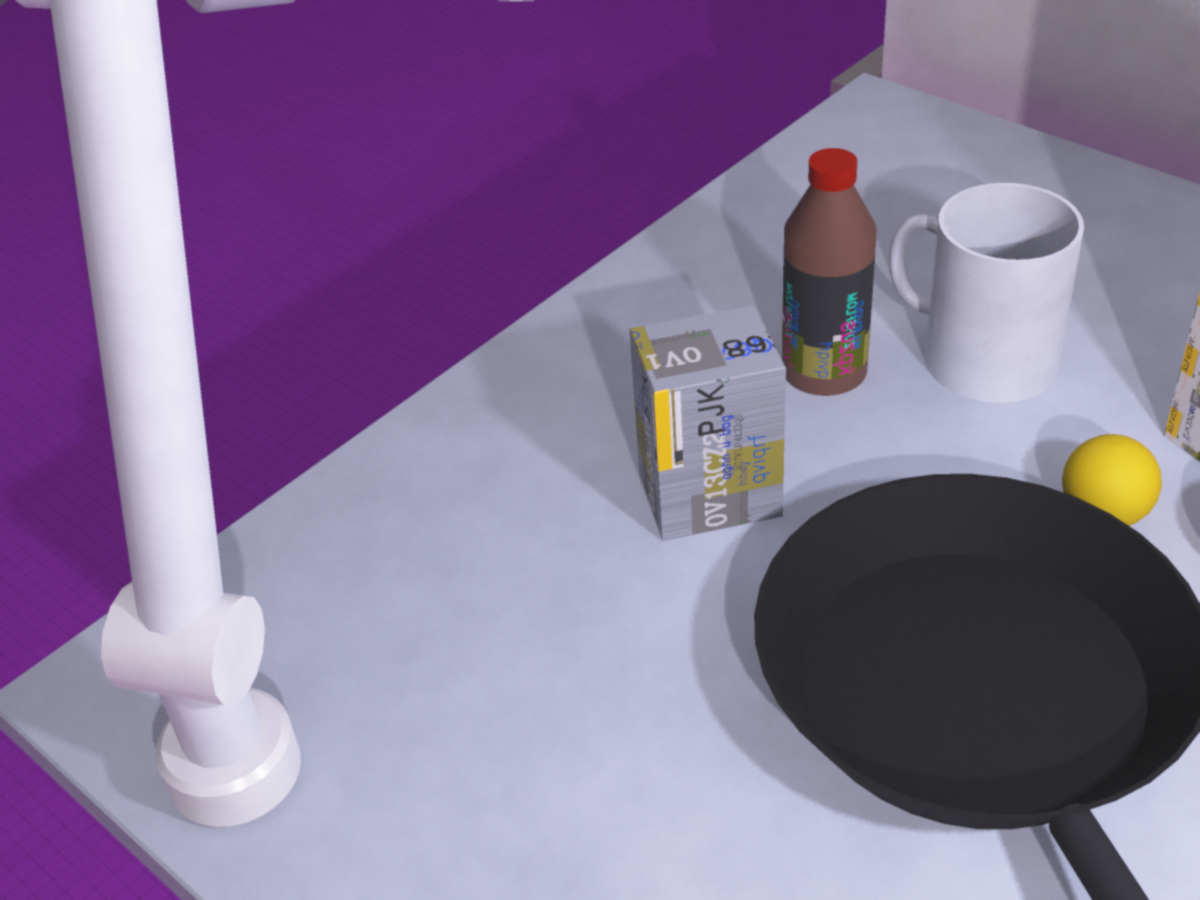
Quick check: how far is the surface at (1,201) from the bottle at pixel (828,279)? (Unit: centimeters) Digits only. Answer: 233.8
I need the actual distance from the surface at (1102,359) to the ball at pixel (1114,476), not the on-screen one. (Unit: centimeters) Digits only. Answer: 17.8
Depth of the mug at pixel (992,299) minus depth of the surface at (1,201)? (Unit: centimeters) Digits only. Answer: -192.2
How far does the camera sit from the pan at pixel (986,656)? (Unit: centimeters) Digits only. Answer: 84.2
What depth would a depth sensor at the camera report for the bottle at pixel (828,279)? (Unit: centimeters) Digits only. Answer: 95.5
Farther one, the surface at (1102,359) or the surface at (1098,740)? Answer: surface at (1102,359)
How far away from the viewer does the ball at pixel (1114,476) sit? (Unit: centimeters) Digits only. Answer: 87.5
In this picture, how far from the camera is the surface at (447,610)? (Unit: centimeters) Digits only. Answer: 90.0
